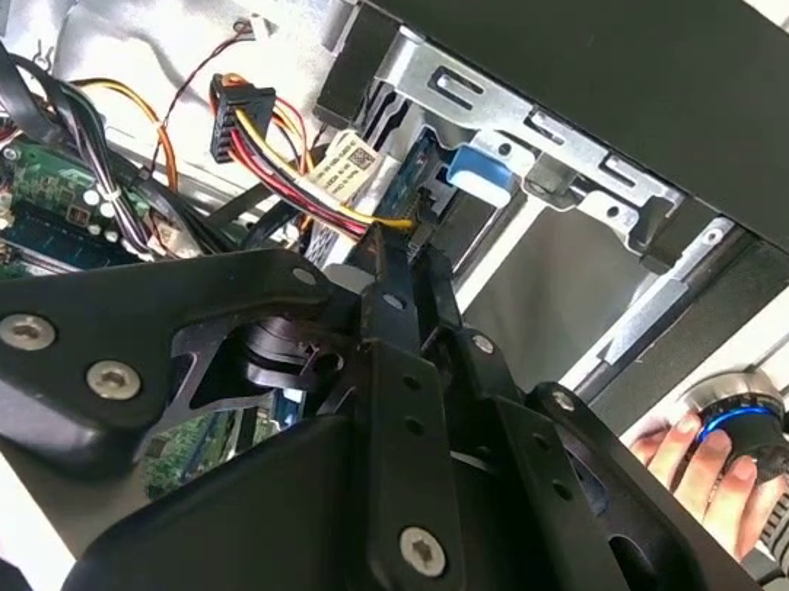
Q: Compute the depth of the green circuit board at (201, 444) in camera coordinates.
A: 40.3 centimeters
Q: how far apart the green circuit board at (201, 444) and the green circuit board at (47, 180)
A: 20.0 centimeters
